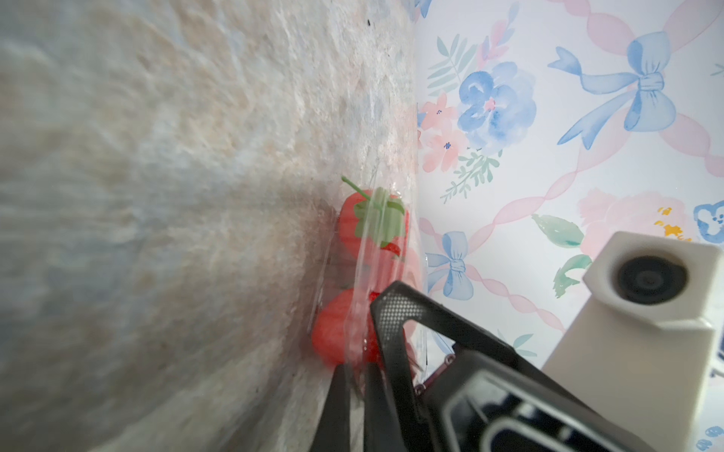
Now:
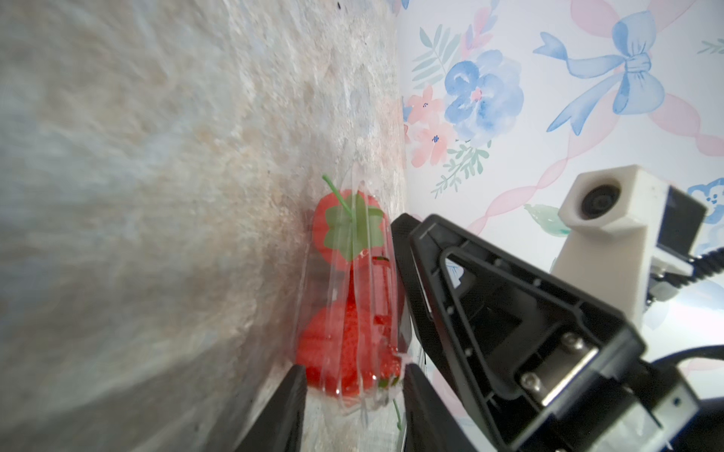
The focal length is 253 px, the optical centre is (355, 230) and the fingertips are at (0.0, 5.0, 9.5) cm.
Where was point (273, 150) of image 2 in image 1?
[315, 159]
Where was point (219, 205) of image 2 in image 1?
[277, 207]
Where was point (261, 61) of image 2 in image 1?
[310, 81]
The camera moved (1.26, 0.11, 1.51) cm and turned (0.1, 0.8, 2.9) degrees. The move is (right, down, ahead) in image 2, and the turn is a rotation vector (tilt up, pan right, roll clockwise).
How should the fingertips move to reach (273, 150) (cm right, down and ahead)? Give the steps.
Same point in image 1: (315, 159)
Lens distortion: small
Without the rotation = (315, 159) rotated by (-0.1, -0.8, -2.9) degrees = (308, 162)
Shift in x = 308 − 273 = 35 px
Pixels from centre = 308 − 355 = -47 px
Depth = (focal length × move right − pixels from centre × move ahead) / shift = (253 × 1.26 − (-47) × 1.51) / 35 = (318.78 − (-70.97)) / 35 = 389.75 / 35 = 11.1 cm
Right of the camera ≈ -3.6 cm
Down from the camera ≈ -3.3 cm
Offset = (right, down, depth) − fingertips = (-3.6, -3.3, 11.1) − (0.0, 5.0, 9.5) = (-3.6, -8.3, 1.6) cm
Would closing now pinch that exact spot? no
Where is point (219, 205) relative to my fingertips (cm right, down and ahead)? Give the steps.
Same point in image 1: (277, 207)
Lens distortion: small
Without the rotation = (277, 207) rotated by (-0.1, -0.8, -2.9) degrees = (272, 211)
Shift in x = 272 − 219 = 53 px
Pixels from centre = 272 − 355 = -83 px
Depth = (focal length × move right − pixels from centre × move ahead) / shift = (253 × 1.26 − (-83) × 1.51) / 53 = (318.78 − (-125.33)) / 53 = 444.11 / 53 = 8.4 cm
Right of the camera = (x − centre x) × depth / focal length = (219 − 355) × 8.4 / 253 = -4.5 cm
Down from the camera = (y − centre y) × depth / focal length = (205 − 230) × 8.4 / 253 = -0.8 cm
Offset = (right, down, depth) − fingertips = (-4.5, -0.8, 8.4) − (0.0, 5.0, 9.5) = (-4.5, -5.8, -1.1) cm
Would closing now pinch that exact spot? no
